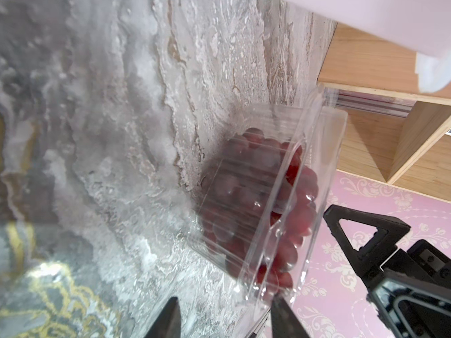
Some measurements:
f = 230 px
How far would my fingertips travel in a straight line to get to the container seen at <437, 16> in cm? It's 12.5 centimetres.
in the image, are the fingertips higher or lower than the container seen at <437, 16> The fingertips are lower in the image.
